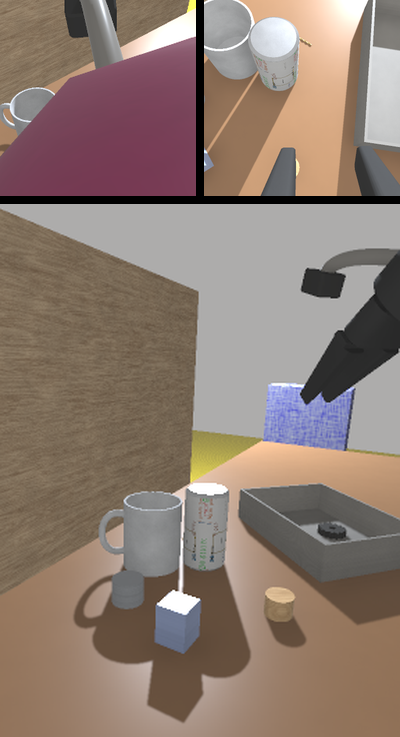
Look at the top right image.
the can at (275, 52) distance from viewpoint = 11 inches
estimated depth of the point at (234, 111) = 15 inches
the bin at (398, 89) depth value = 16 inches
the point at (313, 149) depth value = 15 inches
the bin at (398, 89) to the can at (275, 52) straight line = 10 inches
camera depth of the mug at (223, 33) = 16 inches
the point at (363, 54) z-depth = 16 inches
